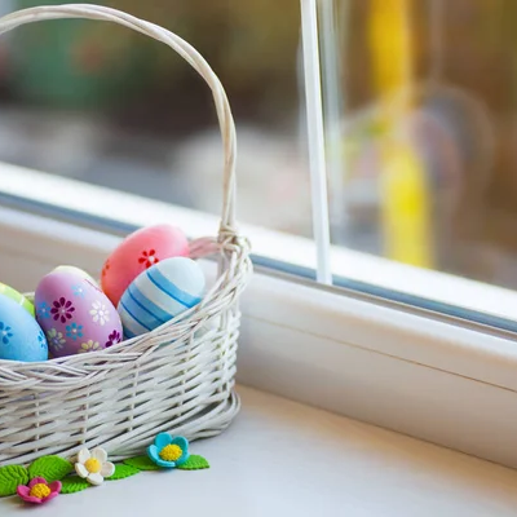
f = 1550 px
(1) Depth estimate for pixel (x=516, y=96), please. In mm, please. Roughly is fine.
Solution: 1145 mm.
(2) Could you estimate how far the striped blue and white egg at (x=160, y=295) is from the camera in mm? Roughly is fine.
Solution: 863 mm.
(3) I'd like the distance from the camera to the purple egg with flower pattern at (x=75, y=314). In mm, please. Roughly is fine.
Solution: 854 mm.
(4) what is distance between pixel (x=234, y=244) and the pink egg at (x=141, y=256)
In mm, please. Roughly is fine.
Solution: 55 mm.
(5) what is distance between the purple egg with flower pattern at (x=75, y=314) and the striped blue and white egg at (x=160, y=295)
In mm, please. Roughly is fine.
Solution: 49 mm.
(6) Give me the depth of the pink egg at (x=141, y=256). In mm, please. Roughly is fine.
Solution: 903 mm.
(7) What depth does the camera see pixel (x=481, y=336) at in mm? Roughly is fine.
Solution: 877 mm.
